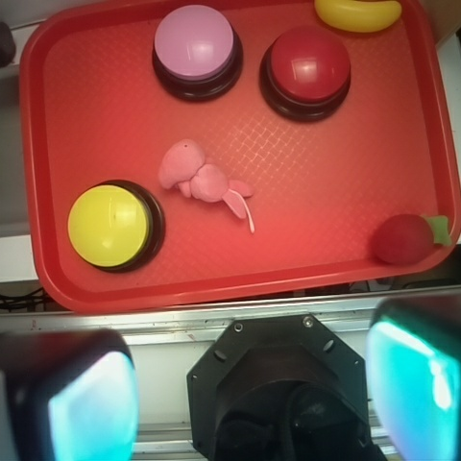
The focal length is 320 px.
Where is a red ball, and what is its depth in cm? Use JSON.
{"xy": [403, 238], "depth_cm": 27.4}
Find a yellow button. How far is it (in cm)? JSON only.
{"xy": [109, 226], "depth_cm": 25.9}
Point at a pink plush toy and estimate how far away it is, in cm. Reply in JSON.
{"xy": [199, 180], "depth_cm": 27.1}
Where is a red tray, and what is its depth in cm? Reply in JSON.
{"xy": [367, 191], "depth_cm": 30.4}
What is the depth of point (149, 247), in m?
0.278
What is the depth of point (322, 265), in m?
0.299
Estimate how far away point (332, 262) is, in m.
0.301
